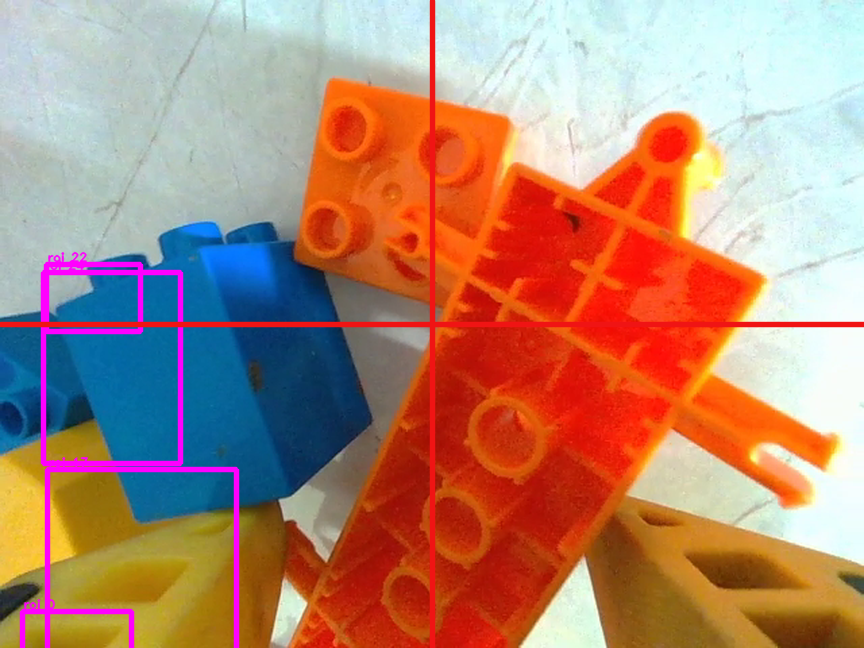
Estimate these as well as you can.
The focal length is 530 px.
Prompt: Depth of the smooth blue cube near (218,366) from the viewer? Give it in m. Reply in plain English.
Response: The camera depth at the smooth blue cube near (218,366) is 0.078 metres.

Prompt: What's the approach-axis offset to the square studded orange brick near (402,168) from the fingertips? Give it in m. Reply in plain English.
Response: Only counting the approach direction, the square studded orange brick near (402,168) is forward of the fingertip plane by 0.022 metres.

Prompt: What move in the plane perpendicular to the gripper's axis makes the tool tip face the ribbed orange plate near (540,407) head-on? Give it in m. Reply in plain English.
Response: For the TCP to aim directly at the ribbed orange plate near (540,407), the required in-plane correction is 0.013 metres to the right and 0.033 metres up.

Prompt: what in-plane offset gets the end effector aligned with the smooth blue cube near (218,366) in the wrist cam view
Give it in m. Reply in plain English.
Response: In the plane normal to the approach direction, the tool must move to align with the smooth blue cube near (218,366) by 0.032 metres to the left and 0.033 metres up.

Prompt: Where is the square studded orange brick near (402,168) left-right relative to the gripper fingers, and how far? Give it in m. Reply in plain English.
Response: Centering the tool tip on the square studded orange brick near (402,168) calls for a sideways translation of 0.005 metres to the left.

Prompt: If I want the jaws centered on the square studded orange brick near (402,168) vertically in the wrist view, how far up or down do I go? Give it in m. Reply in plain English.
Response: Aligning the fingers with the square studded orange brick near (402,168), as seen in the wrist camera, takes a vertical move of 0.057 metres up.

